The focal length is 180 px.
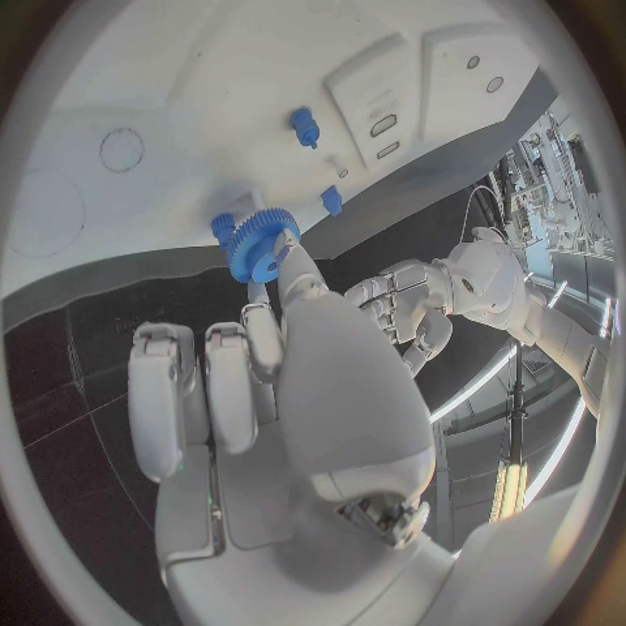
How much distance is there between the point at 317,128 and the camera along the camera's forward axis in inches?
3.32

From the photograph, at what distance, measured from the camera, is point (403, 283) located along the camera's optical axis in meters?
0.176

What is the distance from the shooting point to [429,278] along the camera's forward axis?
6.58 inches

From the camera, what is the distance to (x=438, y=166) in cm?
20.7

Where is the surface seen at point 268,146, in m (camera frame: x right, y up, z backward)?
(-0.027, 0.090, -0.098)

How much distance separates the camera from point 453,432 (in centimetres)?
216.0

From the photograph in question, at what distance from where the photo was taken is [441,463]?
5.155 feet

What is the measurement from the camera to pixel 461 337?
904 millimetres

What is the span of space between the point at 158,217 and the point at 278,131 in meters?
0.098

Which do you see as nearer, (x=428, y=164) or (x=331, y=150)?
(x=331, y=150)

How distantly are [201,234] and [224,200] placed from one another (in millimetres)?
44

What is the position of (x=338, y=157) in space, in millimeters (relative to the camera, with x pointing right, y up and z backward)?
(29, 113, -136)

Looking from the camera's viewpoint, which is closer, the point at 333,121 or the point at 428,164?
the point at 333,121

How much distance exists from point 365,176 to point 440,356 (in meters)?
1.168

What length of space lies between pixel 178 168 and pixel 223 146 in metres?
0.030

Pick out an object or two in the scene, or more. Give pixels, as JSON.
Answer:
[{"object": "white board", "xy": [155, 119]}, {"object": "gear", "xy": [260, 244]}]

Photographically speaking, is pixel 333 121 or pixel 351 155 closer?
pixel 333 121

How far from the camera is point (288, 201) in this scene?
0.177 m
